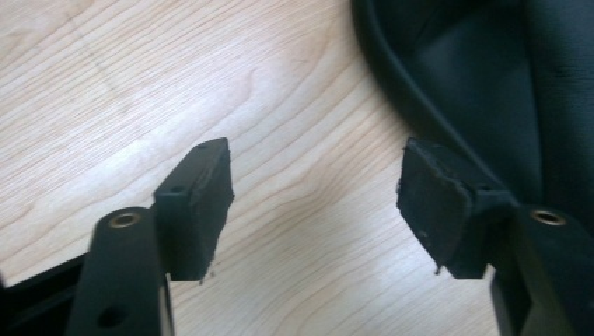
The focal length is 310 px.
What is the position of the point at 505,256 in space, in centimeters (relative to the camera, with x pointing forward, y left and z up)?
(7.3, -5.0, -2.1)

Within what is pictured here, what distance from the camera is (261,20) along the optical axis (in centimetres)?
17.4

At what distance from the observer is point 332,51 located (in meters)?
0.17

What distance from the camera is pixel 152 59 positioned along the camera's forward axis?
0.559 ft

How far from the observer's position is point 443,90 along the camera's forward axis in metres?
0.16

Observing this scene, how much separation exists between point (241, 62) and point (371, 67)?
0.07 m

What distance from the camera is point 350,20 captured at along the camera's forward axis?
17.4 centimetres

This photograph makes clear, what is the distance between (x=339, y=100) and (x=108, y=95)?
127 millimetres

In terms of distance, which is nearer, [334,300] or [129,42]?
[334,300]

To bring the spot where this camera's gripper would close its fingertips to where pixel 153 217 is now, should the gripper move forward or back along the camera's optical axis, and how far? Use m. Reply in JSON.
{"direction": "back", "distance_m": 0.034}

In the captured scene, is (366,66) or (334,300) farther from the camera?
(366,66)

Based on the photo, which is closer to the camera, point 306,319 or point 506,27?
point 306,319

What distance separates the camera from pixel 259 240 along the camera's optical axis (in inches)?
6.01

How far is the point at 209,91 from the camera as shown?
0.17 metres

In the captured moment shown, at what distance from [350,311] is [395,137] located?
9.1 centimetres

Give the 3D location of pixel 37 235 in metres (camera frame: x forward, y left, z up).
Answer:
(0.154, 0.133, -0.035)

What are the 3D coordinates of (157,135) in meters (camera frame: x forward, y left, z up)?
(0.163, 0.075, 0.018)

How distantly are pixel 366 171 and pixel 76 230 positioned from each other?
0.15 meters

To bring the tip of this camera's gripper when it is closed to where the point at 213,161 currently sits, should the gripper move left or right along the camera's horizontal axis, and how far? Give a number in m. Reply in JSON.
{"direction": "left", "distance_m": 0.030}

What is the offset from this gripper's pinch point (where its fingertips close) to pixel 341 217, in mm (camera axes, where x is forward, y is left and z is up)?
(47, -18, -30)

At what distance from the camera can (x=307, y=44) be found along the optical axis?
0.562 ft

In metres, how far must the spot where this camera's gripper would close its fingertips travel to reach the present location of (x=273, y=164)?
0.05

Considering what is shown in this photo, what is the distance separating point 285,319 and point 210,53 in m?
0.15

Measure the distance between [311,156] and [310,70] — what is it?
1.91 inches

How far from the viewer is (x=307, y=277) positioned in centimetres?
14.9
